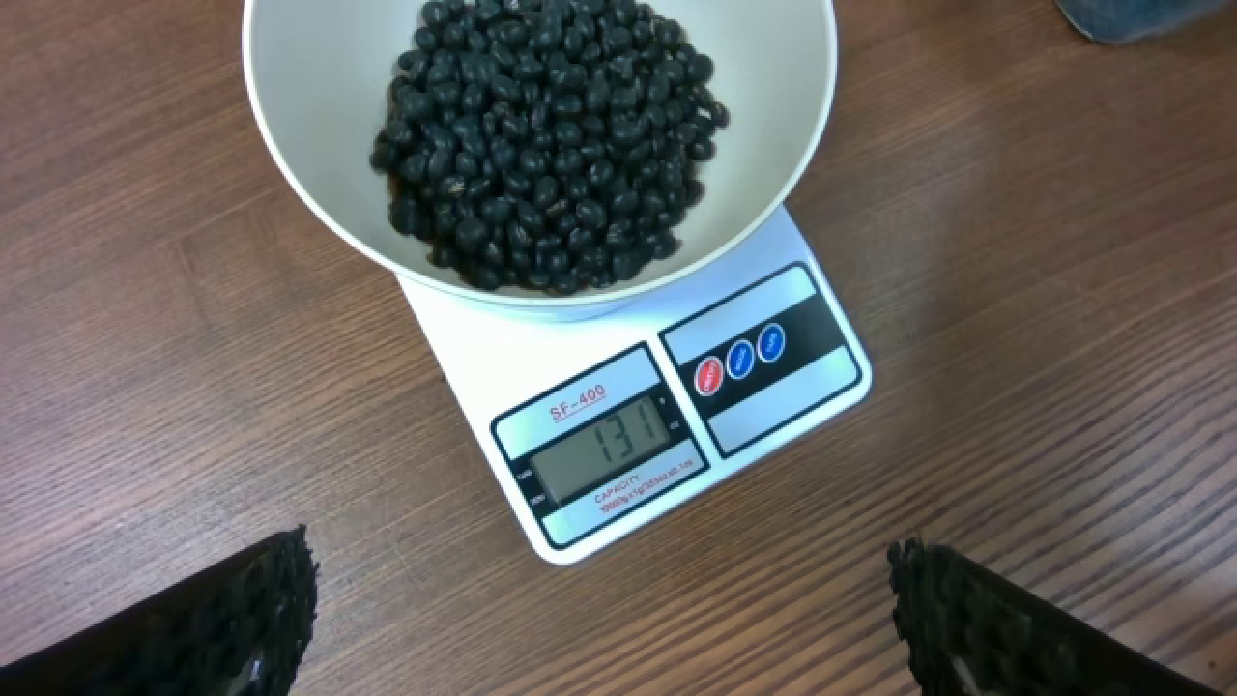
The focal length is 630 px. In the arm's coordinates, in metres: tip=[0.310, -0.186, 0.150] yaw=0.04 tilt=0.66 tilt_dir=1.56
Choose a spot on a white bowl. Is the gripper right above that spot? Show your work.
White bowl: at (323, 45)
Where the gripper would land: (602, 517)
Gap right in the picture ≈ -0.095 m
Gap up in the picture ≈ 0.151 m
Picture right, in the arm's axes = (cos(yaw), sin(yaw)) = (cos(0.04), sin(0.04)) = (0.999, 0.040)
Picture up, in the arm's axes = (-sin(yaw), cos(yaw)) = (-0.040, 0.999)
Move = gap right × picture right + gap up × picture up = -0.095 × (0.999, 0.040) + 0.151 × (-0.040, 0.999) = (-0.101, 0.147) m
Target = tip + move = (0.310, -0.186) + (-0.101, 0.147) = (0.209, -0.039) m
Distance to move = √((-0.101)² + 0.147²) = 0.178 m
Lined up (within 0.02 m)? 0.178 ≥ 0.02, so no
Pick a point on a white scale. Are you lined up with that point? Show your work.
White scale: at (625, 405)
Where the gripper would land: (602, 517)
Gap right in the picture ≈ 0.008 m
Gap up in the picture ≈ 0.043 m
Picture right, in the arm's axes = (cos(yaw), sin(yaw)) = (cos(0.04), sin(0.04)) = (0.999, 0.040)
Picture up, in the arm's axes = (-sin(yaw), cos(yaw)) = (-0.040, 0.999)
Move = gap right × picture right + gap up × picture up = 0.008 × (0.999, 0.040) + 0.043 × (-0.040, 0.999) = (0.006, 0.043) m
Target = tip + move = (0.310, -0.186) + (0.006, 0.043) = (0.316, -0.143) m
Distance to move = √(0.006² + 0.043²) = 0.043 m
Lined up (within 0.02 m)? 0.043 ≥ 0.02, so no
